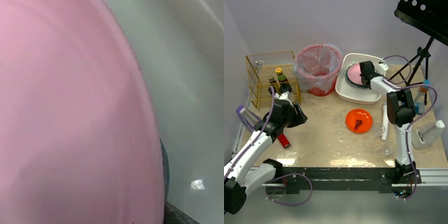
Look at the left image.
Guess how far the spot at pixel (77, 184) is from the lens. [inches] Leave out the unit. 6.2
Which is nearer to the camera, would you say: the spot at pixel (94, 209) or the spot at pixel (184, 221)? spot at pixel (184, 221)
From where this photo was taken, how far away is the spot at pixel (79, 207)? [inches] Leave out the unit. 6.1
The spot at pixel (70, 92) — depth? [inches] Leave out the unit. 6.3
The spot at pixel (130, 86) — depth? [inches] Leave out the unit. 5.7
